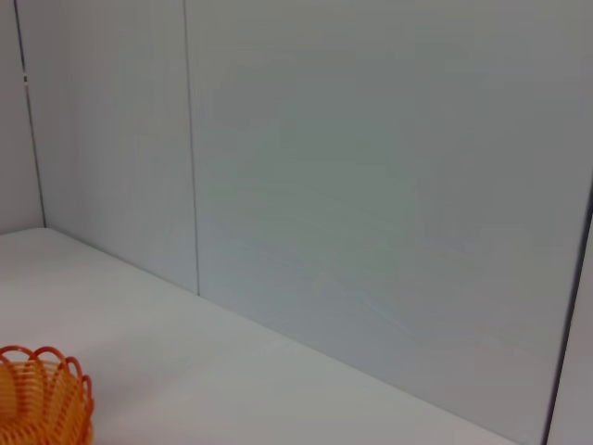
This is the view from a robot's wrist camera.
The depth of the spot at (255, 247) is 0.562 m.
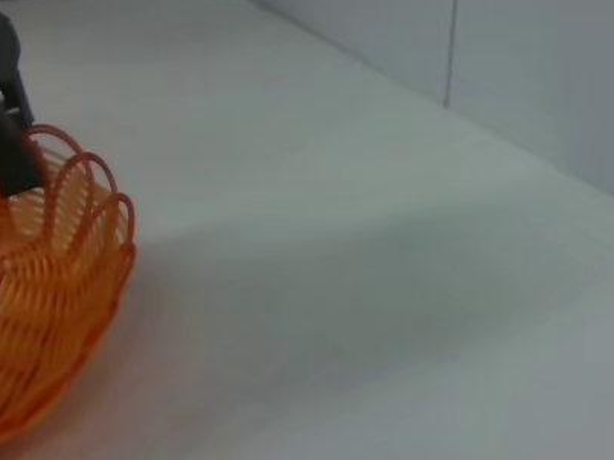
The depth of the spot at (389, 9) is 0.663 m.
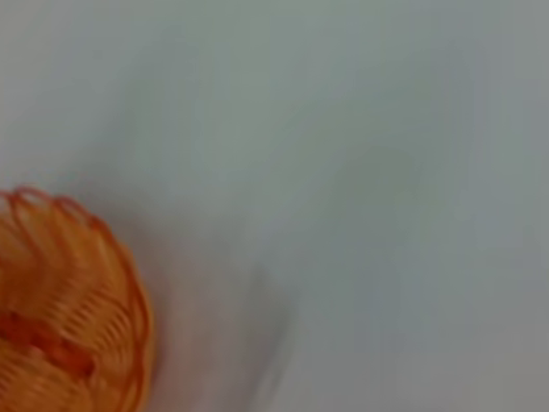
The depth of the basket seen at (7, 341) is 0.402 m.
